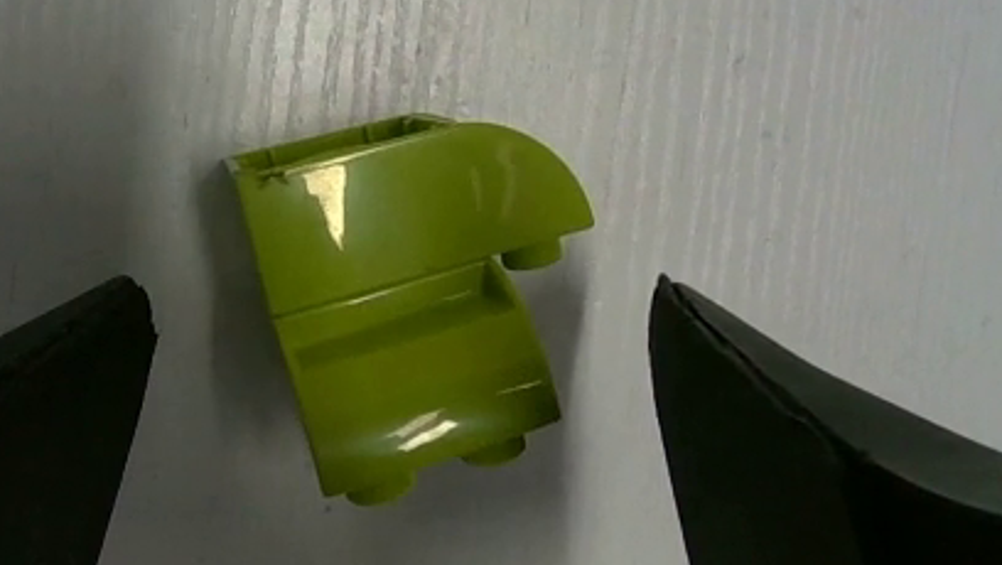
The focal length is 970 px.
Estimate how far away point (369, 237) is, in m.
0.126
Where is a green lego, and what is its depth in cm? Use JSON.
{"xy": [379, 224], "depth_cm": 12.7}
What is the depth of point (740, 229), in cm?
18.0
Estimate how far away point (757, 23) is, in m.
0.176
